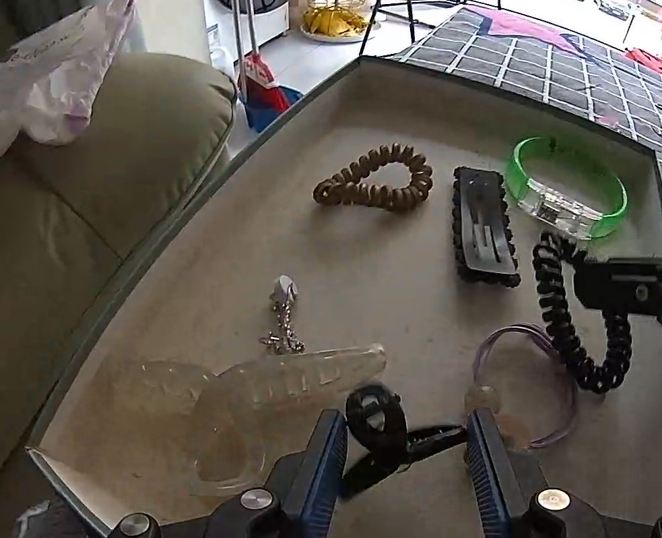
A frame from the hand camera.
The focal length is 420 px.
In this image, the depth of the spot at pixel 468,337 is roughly 0.16 metres.
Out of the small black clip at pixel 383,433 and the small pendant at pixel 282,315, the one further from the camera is the small pendant.
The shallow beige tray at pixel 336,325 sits 0.17 metres from the camera.
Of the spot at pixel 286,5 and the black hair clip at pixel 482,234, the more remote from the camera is the spot at pixel 286,5.
